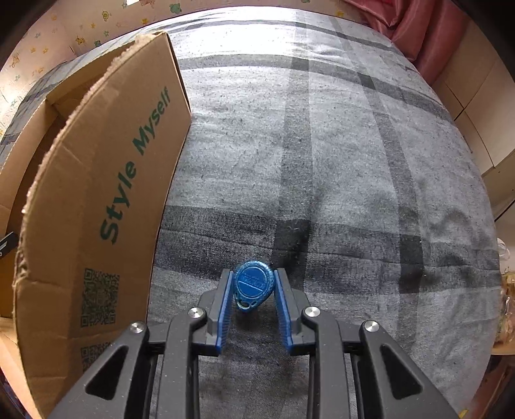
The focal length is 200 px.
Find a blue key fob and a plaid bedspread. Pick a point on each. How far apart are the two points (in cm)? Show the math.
Blue key fob: at (254, 281), depth ≈ 11.5 cm
Plaid bedspread: at (322, 163), depth ≈ 16.8 cm
Difference across the image ≈ 10.9 cm
Depth difference = 16.8 − 11.5 = 5.3 cm
Distance = √(difference across the image² + depth difference²) = √(10.9² + 5.3²) = 12.1 cm
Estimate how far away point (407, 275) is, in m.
0.129
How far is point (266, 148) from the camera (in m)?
0.177
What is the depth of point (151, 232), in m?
0.139
